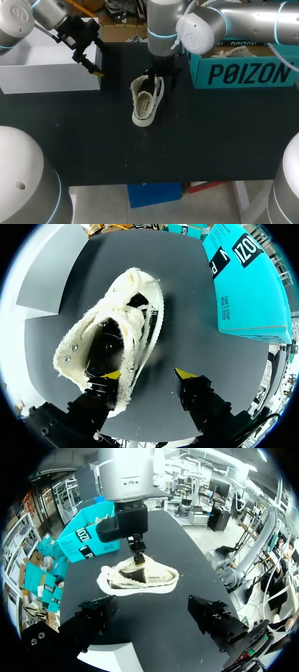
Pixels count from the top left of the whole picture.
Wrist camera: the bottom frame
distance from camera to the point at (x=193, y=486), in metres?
1.524 metres.
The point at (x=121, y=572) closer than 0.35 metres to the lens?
Yes.
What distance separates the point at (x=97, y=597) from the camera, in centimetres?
29.7 centimetres.
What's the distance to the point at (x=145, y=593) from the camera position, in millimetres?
311 millimetres.
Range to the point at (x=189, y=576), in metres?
0.348 metres.
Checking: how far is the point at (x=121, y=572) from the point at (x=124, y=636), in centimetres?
19.4 centimetres.
